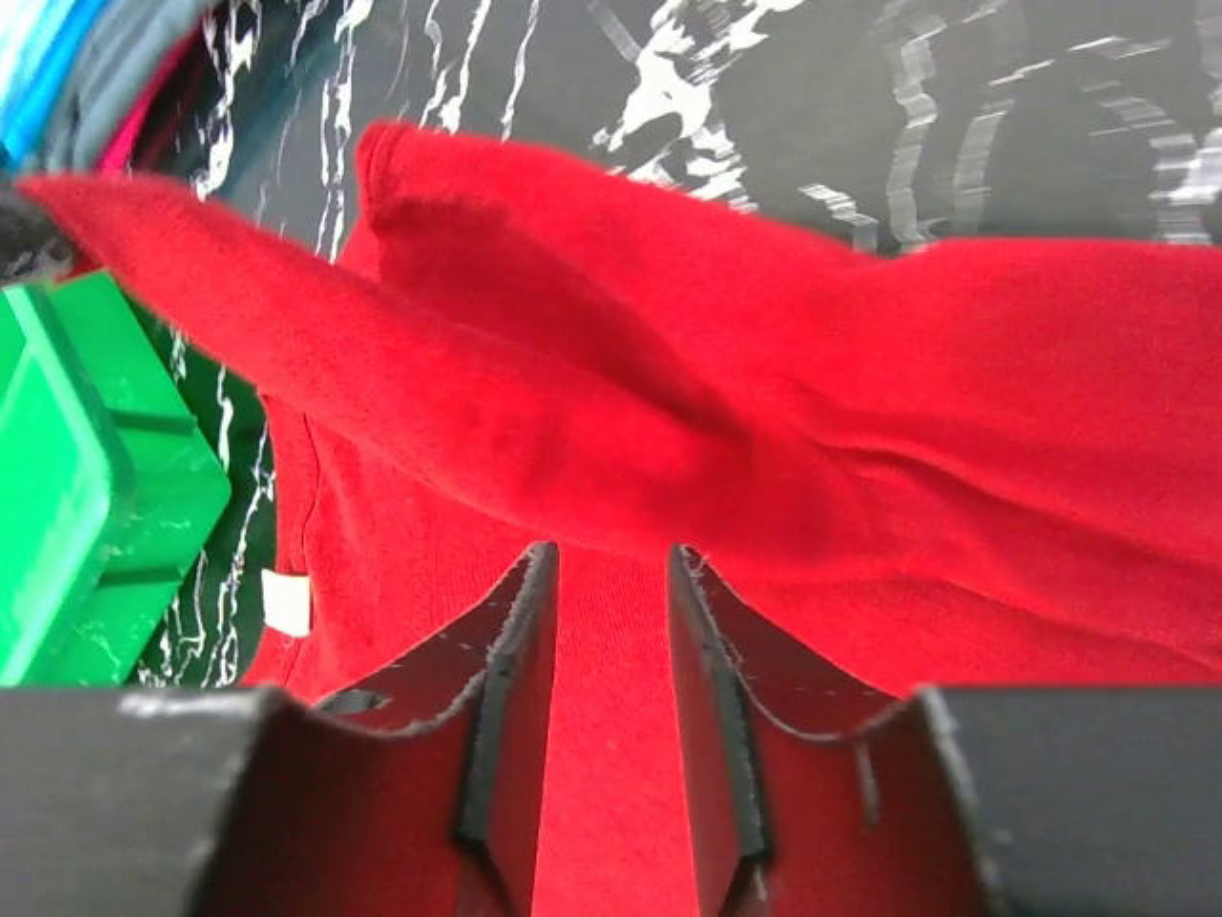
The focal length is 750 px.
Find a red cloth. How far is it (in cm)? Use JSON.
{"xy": [944, 457], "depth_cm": 17.5}
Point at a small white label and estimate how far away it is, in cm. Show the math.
Position in the image: (287, 593)
Opposite edges: (286, 575), (286, 635)
Size in the image = 635 - 575 = 60 px
Real size ≈ 2.5 cm
Distance = focal length × real size / size in the image = 750 × 2.5 / 60 = 31.2 cm
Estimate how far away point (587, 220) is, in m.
0.230
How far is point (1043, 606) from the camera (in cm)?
16.8
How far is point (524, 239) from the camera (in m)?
0.240
